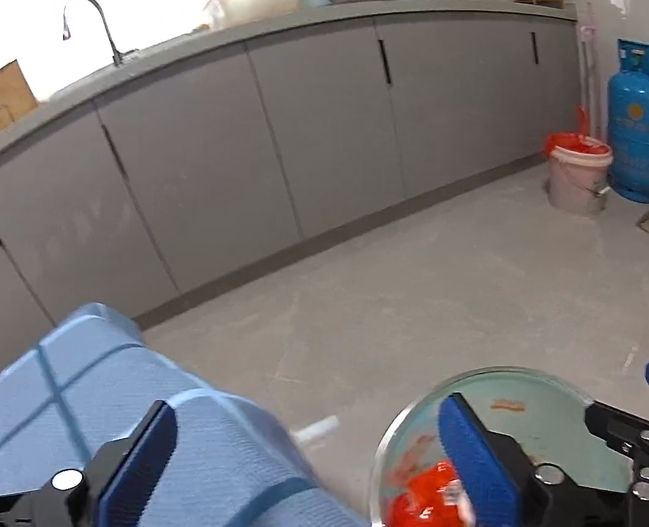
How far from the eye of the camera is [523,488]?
6.2 centimetres

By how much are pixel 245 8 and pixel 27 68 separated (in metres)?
0.96

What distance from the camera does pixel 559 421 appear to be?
0.28 m

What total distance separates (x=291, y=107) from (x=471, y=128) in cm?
69.9

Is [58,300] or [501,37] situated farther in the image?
[501,37]

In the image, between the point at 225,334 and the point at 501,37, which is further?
the point at 501,37

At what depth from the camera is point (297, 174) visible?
1104 mm

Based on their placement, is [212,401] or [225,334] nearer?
[212,401]

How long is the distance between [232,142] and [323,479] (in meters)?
0.85

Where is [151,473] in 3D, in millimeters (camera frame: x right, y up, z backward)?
(-45, -55, -81)

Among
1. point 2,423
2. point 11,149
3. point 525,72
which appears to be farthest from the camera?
point 525,72

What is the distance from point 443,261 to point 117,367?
3.250 feet

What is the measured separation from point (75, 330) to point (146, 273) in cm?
75.1

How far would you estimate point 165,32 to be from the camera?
1.20 metres

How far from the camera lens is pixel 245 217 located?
1097 mm

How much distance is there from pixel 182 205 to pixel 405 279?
662 millimetres

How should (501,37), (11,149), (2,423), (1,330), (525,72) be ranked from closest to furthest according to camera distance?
(2,423) < (11,149) < (1,330) < (501,37) < (525,72)

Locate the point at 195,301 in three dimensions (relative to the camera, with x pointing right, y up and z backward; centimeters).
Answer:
(-40.9, -11.6, -115.1)

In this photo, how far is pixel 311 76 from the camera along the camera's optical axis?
0.98 metres

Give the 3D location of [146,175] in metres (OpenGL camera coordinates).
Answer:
(-0.468, 0.245, -0.915)

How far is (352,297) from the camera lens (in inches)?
41.51

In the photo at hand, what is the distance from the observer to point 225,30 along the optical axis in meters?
0.82

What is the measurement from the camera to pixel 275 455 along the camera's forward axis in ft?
0.64
